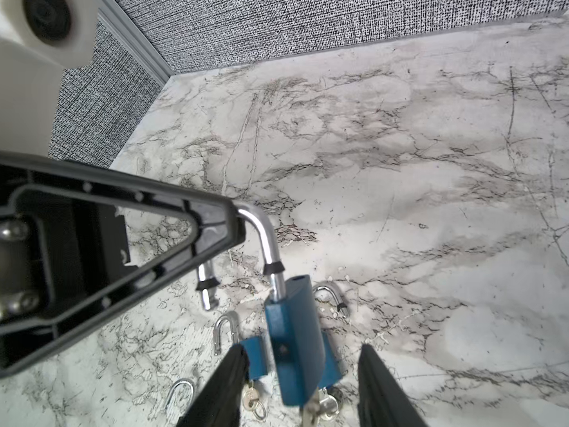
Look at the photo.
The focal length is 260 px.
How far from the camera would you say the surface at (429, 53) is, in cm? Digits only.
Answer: 34.8
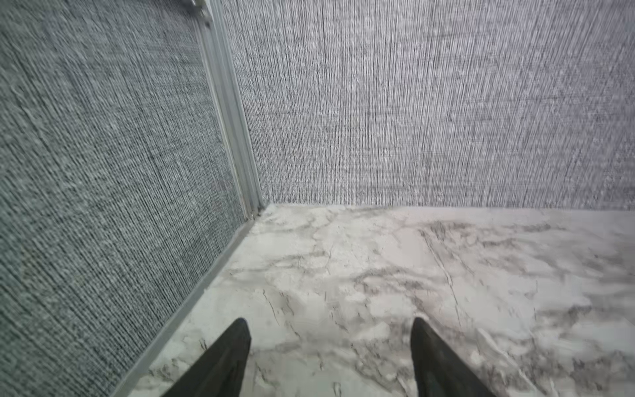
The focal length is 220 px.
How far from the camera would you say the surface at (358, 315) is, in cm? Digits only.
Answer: 28.0
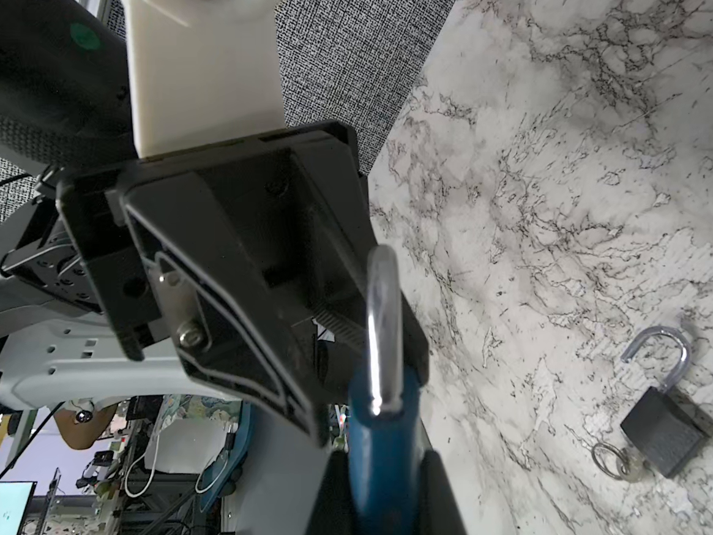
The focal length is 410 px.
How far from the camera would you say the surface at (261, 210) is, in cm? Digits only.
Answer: 14.0
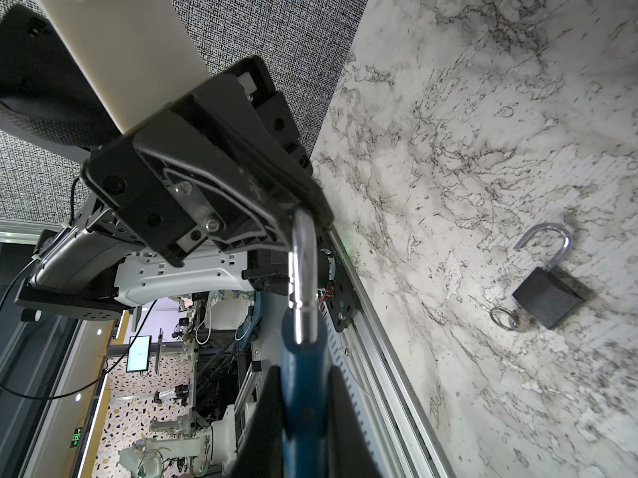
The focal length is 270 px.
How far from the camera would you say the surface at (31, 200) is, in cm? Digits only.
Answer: 55.1
